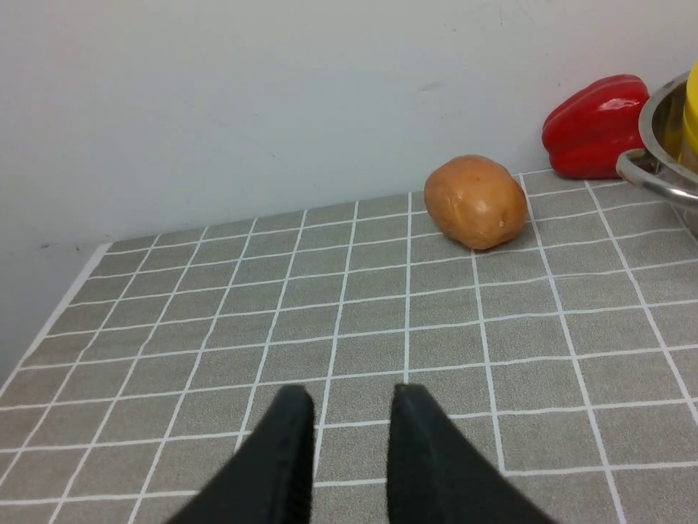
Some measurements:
The distance between the lens and the potato @ <475, 200> is 18 inches.
Seen from the camera, the spot at <532, 105> lies at a depth of 22 inches.
Seen from the camera, the spot at <656, 67> lies at a depth of 21 inches.
The range from the camera to the spot at <223, 28> is 20 inches.
The real-world distance between the potato @ <475, 200> and the spot at <79, 236> is approximately 15 inches.
